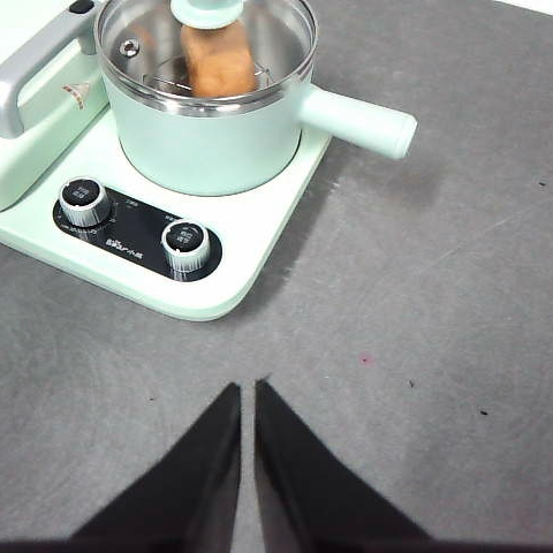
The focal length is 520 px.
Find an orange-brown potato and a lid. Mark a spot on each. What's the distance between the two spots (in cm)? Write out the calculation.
Orange-brown potato: pixel (219, 63), depth ~ 36.4 cm
Lid: pixel (265, 35), depth ~ 38.9 cm
Gap in the image plane ~ 4.6 cm
Depth gap = 38.9 - 36.4 = 2.5 cm
Distance = sqrt(gap in the image plane**2 + depth gap**2) = sqrt(4.6**2 + 2.5**2) = 5.2 cm
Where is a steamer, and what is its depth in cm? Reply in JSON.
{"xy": [214, 131], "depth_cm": 34.5}
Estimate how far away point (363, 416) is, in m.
0.372
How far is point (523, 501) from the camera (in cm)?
34.6
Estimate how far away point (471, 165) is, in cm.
50.3
